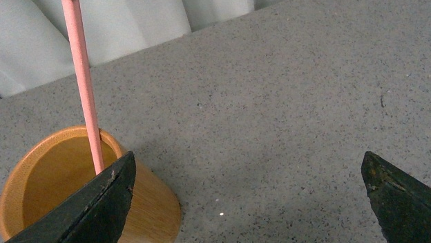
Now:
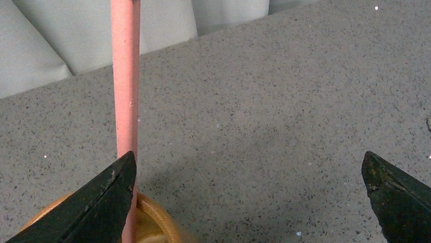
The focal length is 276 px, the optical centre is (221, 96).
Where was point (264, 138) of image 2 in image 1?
[235, 113]
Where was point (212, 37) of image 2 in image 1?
[201, 32]
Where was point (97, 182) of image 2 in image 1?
on the gripper
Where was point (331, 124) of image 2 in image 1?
[294, 102]
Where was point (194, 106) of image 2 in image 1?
[181, 89]
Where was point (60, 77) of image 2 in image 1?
hidden
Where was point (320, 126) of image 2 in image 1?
[283, 103]
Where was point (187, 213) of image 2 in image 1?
[167, 171]
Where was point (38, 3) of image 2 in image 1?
[59, 11]
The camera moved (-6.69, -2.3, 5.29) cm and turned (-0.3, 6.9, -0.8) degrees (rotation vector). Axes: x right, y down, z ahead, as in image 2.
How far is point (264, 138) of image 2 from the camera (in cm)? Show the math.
Match in image 1: (235, 113)
Lens distortion: small
With the camera's turn undone = (235, 113) rotated by (0.3, -6.9, 0.8) degrees = (201, 112)
Disparity in x = 201 - 264 = -63 px
Pixels from centre = 201 - 221 = -20 px
Depth = (focal length × move right - pixels from centre × move ahead) / disparity = (276 × (-6.69) - (-20) × 5.29) / (-63) = (-1846.44 - (-105.8)) / (-63) = -1740.64 / (-63) = 27.6 cm
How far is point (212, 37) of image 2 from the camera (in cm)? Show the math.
Match in image 1: (201, 32)
Lens distortion: small
With the camera's turn undone = (201, 32) rotated by (0.3, -6.9, 0.8) degrees = (168, 29)
Disparity in x = 168 - 212 = -44 px
Pixels from centre = 168 - 221 = -53 px
Depth = (focal length × move right - pixels from centre × move ahead) / disparity = (276 × (-6.69) - (-53) × 5.29) / (-44) = (-1846.44 - (-280.37)) / (-44) = -1566.07 / (-44) = 35.6 cm
